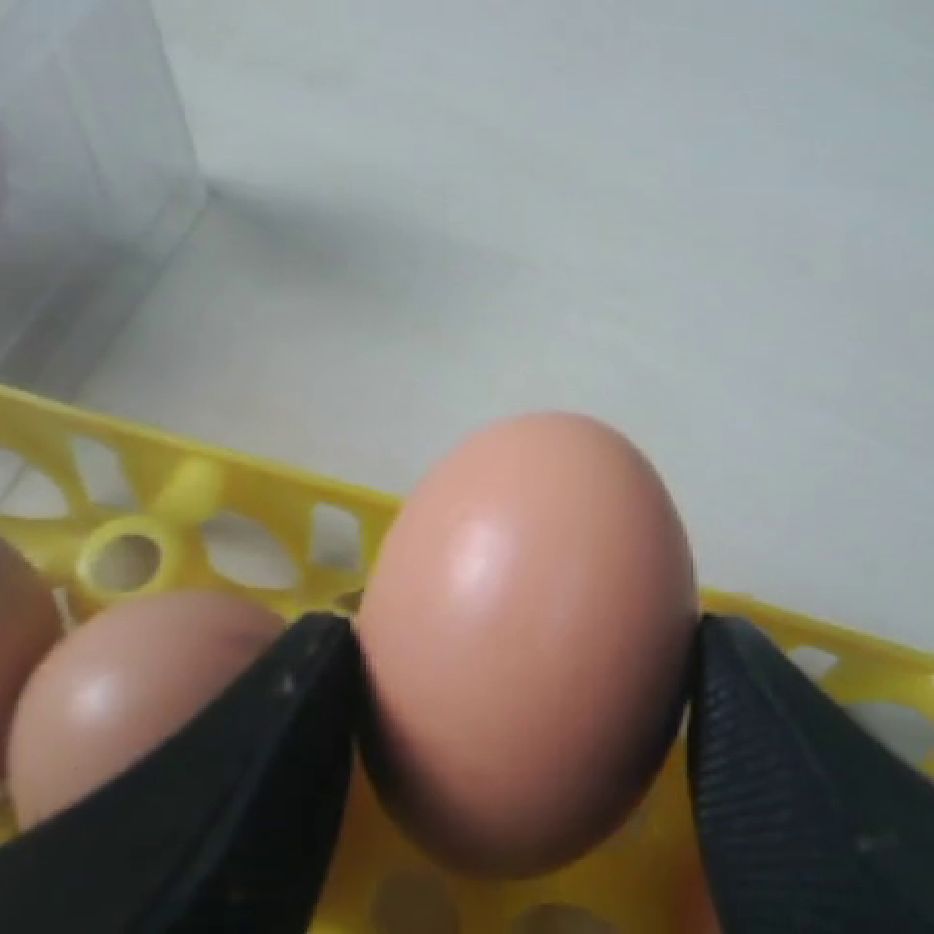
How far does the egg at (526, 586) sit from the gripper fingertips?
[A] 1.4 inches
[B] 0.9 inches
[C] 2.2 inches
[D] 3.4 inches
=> B
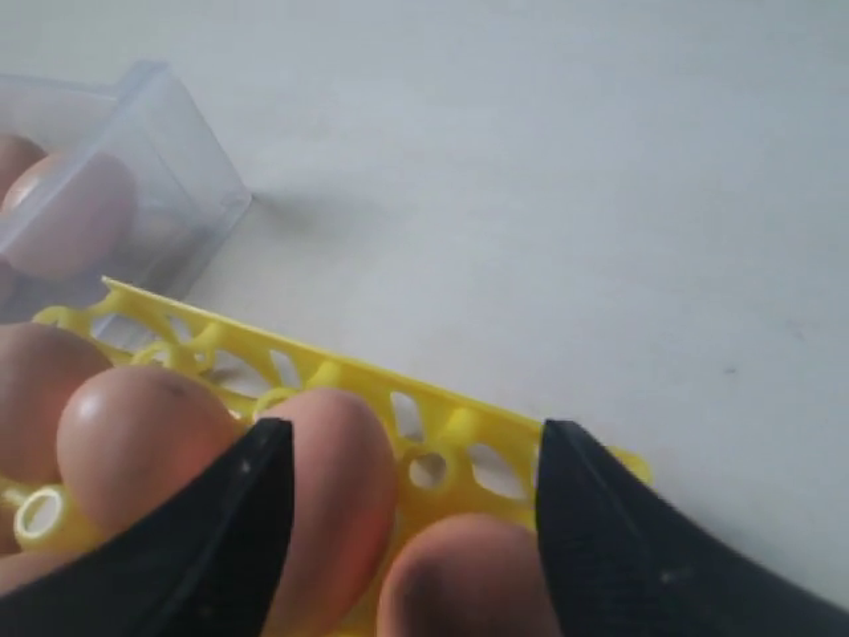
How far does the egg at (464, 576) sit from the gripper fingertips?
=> 1.1 inches
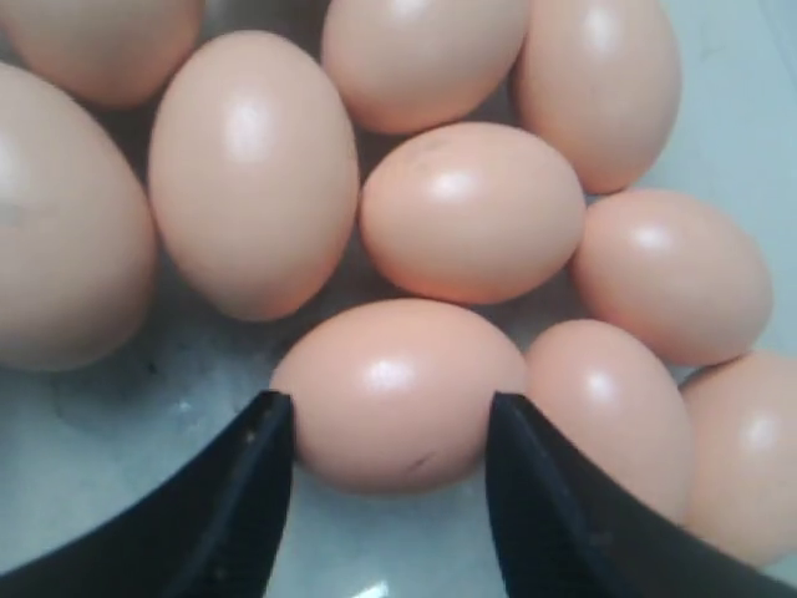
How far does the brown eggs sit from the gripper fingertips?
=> 0.5 inches
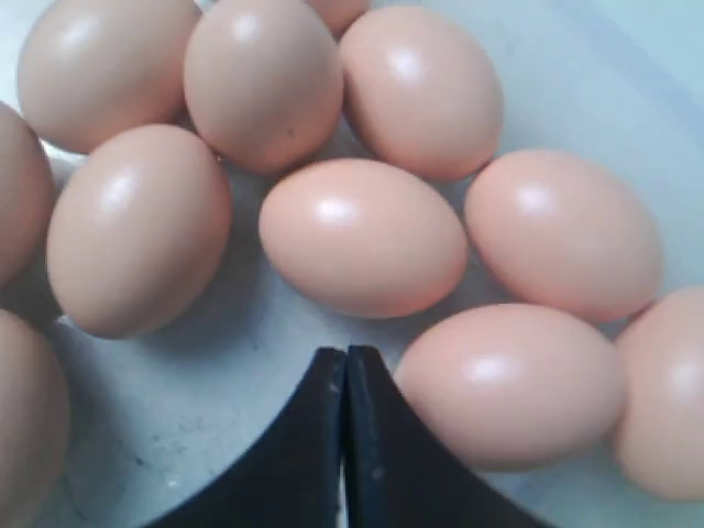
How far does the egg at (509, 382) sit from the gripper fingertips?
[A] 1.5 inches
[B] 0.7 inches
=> A
